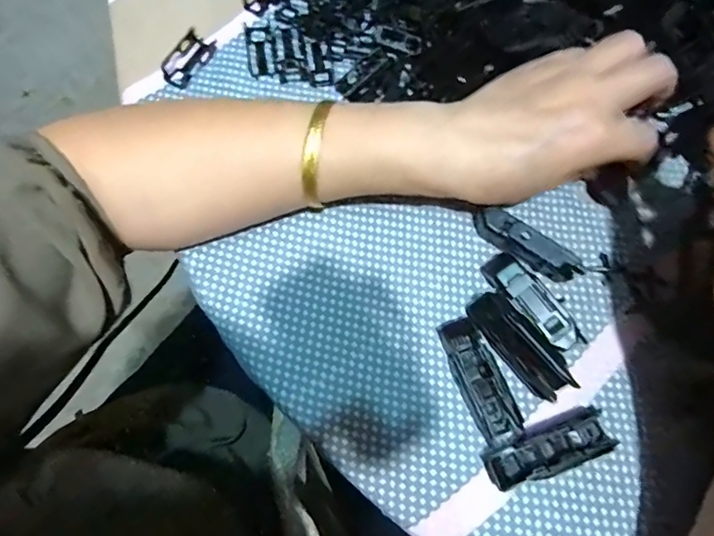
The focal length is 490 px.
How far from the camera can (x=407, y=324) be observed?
0.28 m

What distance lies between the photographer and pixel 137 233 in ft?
0.89

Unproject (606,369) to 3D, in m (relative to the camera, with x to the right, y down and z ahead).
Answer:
(0.138, 0.056, 0.276)

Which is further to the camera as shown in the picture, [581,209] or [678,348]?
[581,209]

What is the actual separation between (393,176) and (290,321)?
0.328ft

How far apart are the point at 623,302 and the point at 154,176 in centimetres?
27.3

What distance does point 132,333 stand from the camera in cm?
104.2

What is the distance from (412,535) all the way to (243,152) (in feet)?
0.73

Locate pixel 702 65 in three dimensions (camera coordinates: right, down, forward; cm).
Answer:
(20.6, -12.1, 30.1)

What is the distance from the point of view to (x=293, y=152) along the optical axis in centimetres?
27.4

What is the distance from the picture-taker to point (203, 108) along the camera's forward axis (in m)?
0.27

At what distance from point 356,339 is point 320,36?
0.21 metres

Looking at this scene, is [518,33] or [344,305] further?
[518,33]

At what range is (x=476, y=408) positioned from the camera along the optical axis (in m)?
0.27

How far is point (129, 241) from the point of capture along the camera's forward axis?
27.2cm

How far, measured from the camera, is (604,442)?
0.25 meters

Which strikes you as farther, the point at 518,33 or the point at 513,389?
the point at 518,33

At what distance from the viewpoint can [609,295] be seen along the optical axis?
11.42 inches

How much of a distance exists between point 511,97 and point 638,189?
0.12 meters

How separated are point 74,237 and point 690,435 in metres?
0.33

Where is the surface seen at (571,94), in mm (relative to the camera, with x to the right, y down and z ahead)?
(106, -86, 248)
